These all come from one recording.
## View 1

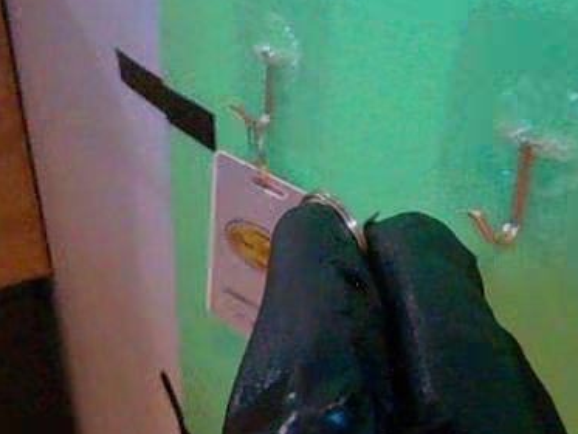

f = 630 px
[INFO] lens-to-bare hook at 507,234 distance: 15.9 cm
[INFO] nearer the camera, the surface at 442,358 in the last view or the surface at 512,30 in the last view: the surface at 442,358 in the last view
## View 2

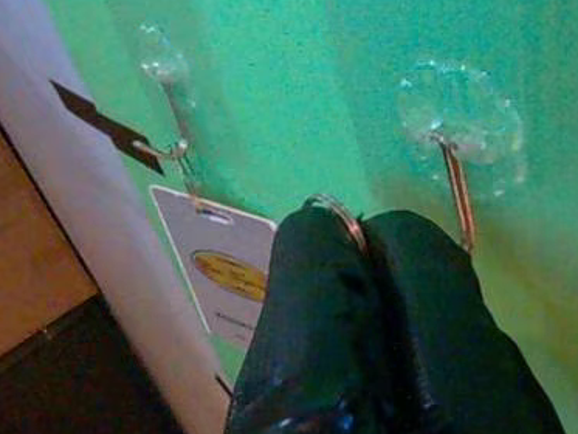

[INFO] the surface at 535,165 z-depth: 9.5 cm
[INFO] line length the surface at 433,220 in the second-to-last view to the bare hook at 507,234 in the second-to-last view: 7.6 cm
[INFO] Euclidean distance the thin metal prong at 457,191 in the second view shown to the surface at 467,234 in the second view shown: 0.8 cm
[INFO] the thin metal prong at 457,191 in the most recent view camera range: 10.9 cm
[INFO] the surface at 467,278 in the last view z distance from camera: 7.9 cm
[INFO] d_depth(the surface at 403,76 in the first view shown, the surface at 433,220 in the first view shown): 8.1 cm
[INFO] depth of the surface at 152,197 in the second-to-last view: 37.3 cm
